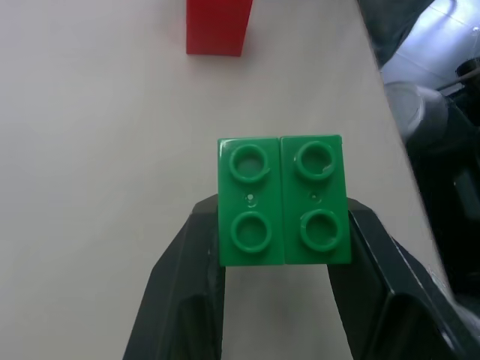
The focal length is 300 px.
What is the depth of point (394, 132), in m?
0.148
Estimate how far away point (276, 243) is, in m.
0.073
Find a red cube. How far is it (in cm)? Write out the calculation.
Position in the image: (217, 22)
Edges: (187, 28), (246, 28)
Size in the image = 246 - 187 = 59 px
Physical size ≈ 2.9 cm
Distance = focal length · physical size / size in the image = 300 · 2.9 / 59 = 14.7 cm
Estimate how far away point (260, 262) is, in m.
0.072
